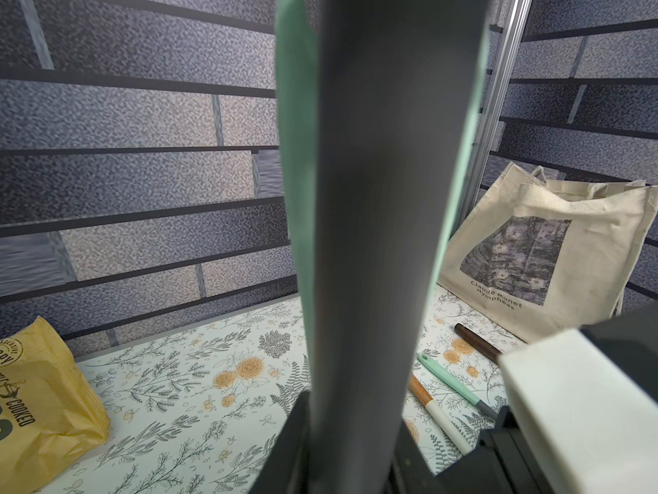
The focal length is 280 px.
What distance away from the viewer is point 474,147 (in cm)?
76.9

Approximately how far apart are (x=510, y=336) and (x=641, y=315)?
0.58 meters

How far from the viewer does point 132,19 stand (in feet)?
1.17

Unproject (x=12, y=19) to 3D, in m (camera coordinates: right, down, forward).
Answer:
(-0.344, -0.232, 0.315)

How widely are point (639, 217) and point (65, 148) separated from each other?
78.6 centimetres

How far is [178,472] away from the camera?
0.33m

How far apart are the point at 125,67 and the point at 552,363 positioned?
507 millimetres

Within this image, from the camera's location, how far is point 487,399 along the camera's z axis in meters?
0.42

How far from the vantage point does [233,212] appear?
0.52 meters

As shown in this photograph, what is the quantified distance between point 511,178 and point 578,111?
23.0 centimetres

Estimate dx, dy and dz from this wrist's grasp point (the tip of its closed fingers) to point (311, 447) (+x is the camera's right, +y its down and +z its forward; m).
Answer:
(-0.008, -0.006, -0.029)

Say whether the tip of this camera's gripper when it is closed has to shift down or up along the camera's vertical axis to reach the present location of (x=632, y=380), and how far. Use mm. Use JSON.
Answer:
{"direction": "up", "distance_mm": 25}

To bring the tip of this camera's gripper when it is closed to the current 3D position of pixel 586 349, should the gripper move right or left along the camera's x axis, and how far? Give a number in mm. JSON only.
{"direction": "right", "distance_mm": 56}

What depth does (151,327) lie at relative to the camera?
525 millimetres

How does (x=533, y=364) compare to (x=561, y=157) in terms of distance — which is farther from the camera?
(x=561, y=157)

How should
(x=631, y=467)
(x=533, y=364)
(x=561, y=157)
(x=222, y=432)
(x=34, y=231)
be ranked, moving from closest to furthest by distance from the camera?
(x=631, y=467)
(x=533, y=364)
(x=222, y=432)
(x=34, y=231)
(x=561, y=157)

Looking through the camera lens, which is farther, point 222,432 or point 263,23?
point 263,23

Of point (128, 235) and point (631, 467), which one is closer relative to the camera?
point (631, 467)

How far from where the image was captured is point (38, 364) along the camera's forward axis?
380 millimetres

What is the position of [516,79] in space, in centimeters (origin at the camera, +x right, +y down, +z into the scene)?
(46.9, -39.2, 67.0)

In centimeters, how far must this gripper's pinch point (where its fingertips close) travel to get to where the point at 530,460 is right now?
8.3

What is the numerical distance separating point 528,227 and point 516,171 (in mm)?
134

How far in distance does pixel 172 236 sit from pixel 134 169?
0.368 ft

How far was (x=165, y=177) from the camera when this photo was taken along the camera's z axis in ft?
1.46

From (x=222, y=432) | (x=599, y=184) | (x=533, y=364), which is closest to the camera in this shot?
(x=533, y=364)

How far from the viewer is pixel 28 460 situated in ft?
0.98

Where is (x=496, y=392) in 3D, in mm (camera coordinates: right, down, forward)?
(268, 217, 434)
